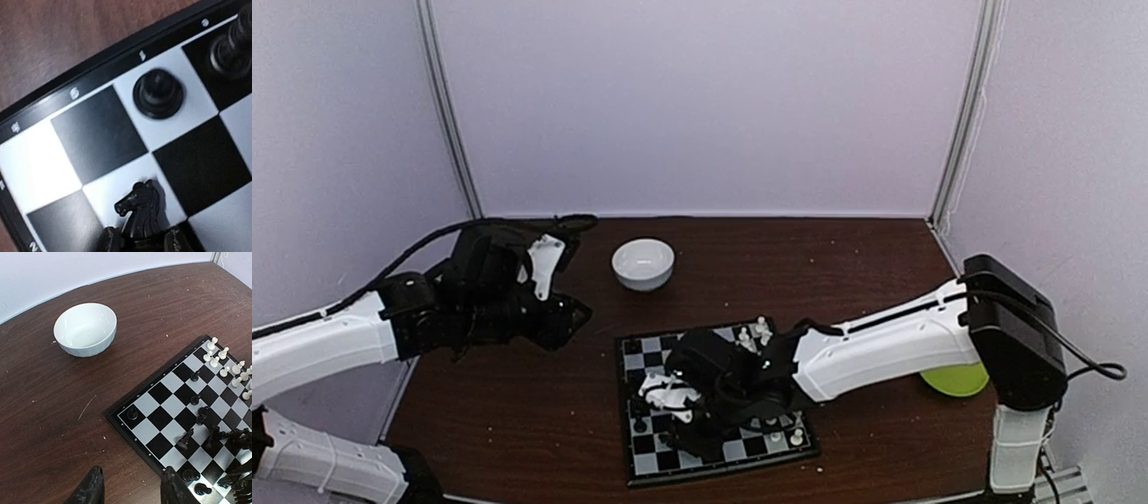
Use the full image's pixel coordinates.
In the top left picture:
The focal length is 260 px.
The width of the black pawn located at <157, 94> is 0.019 m.
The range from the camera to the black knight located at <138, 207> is 0.095 m.
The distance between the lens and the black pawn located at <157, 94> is 0.098 m.
